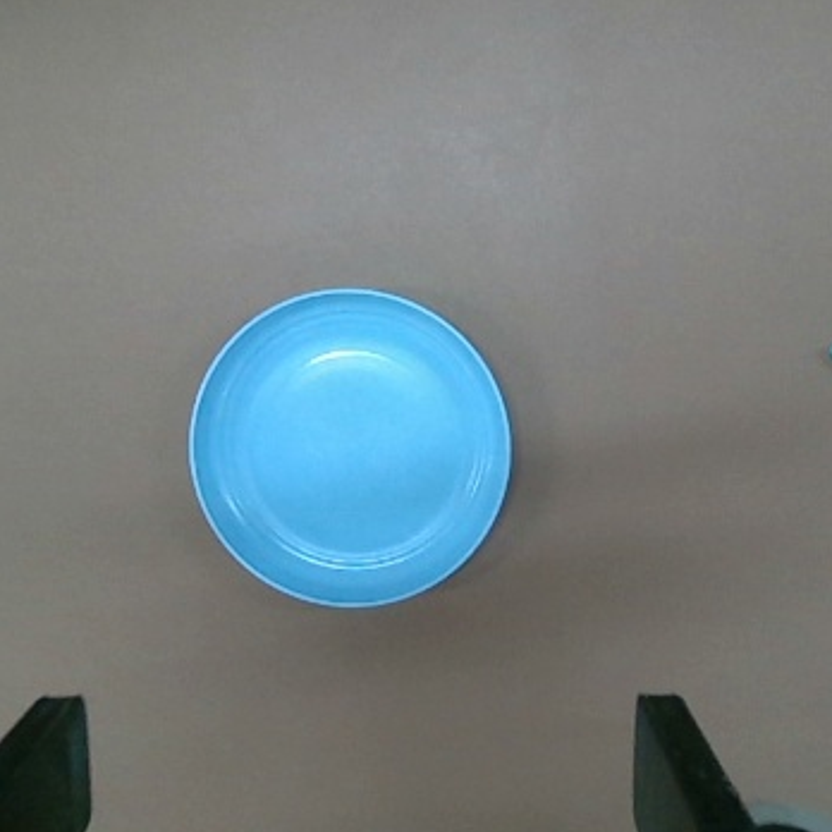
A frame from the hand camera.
The photo places the blue plate at 350,414 at a depth of 58 cm.
The width across the blue plate at 350,414 works out to 20 cm.
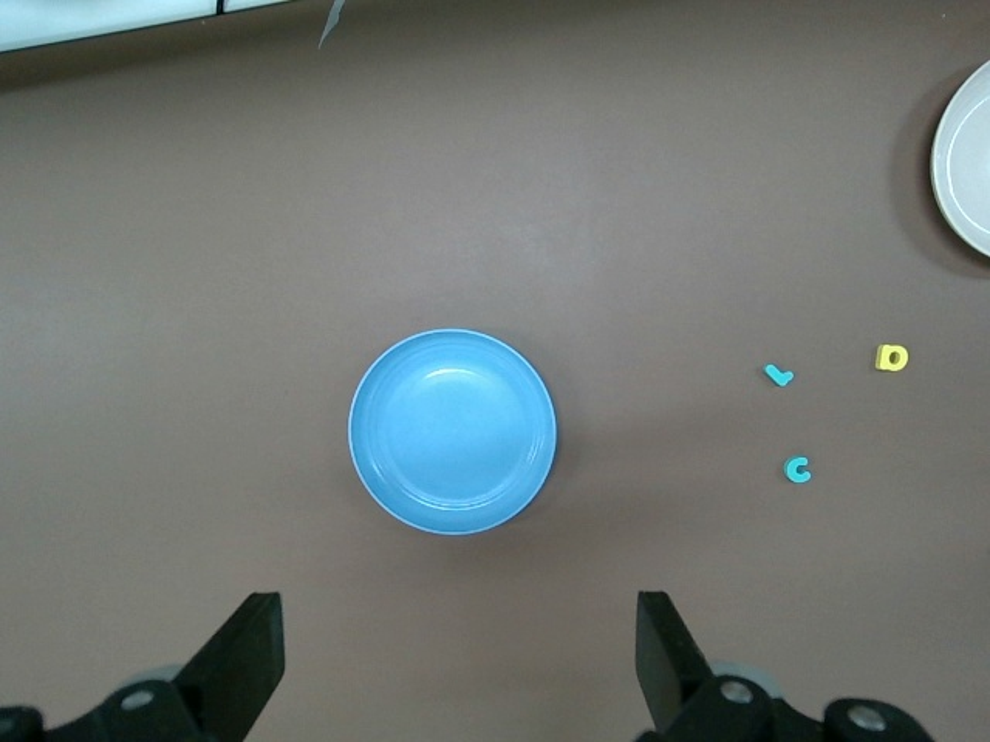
The photo places the blue plate at 452,410 at a depth of 58 cm.
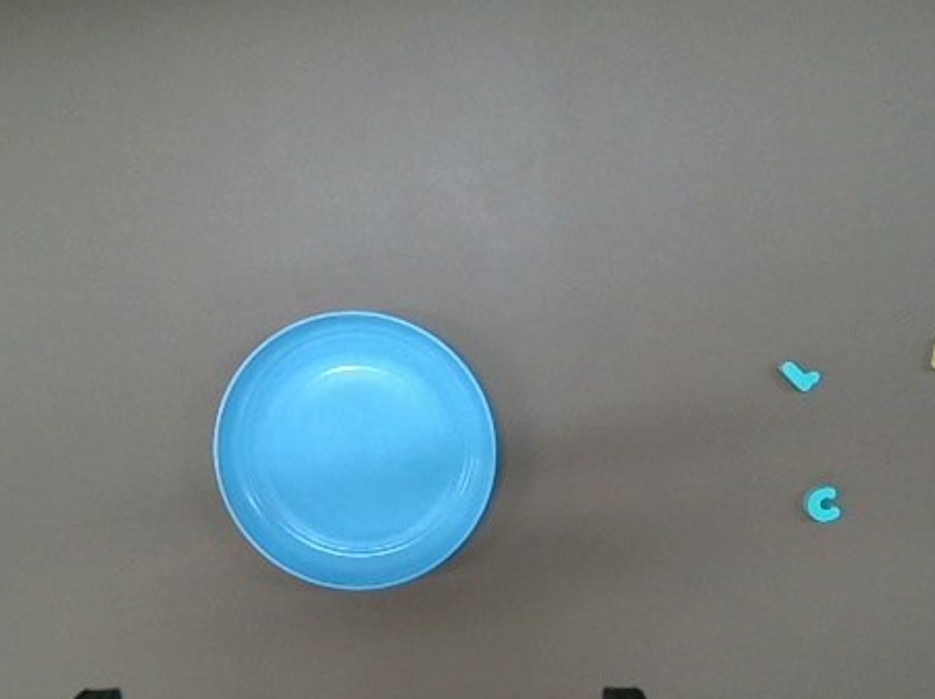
The photo places the blue plate at 357,448 at a depth of 58 cm.
